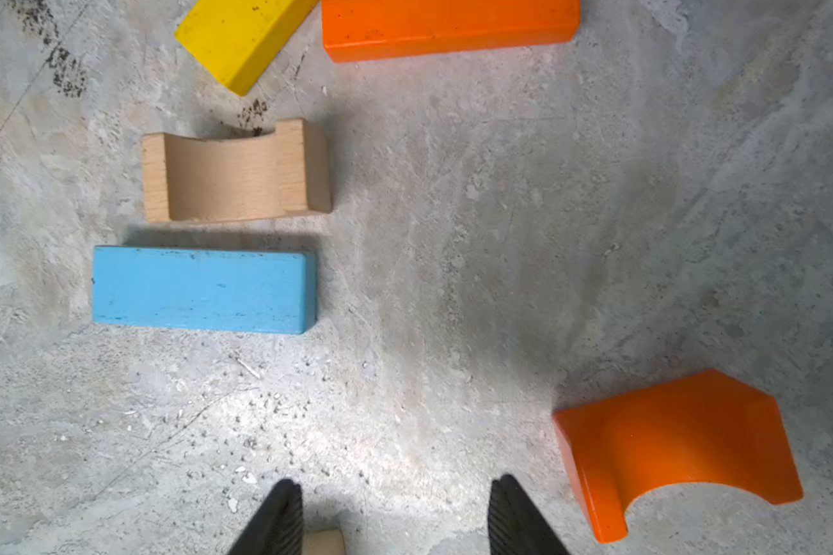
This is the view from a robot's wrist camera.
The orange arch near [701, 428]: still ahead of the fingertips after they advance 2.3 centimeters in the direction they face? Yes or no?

yes

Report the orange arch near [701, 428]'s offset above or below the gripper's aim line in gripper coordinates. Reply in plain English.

The up/down move of the end effector in its own frame that lines it up with the orange arch near [701, 428] is 2.2 centimeters down.

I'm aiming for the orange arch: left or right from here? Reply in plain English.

With respect to the fingers, the orange arch is located on the right.

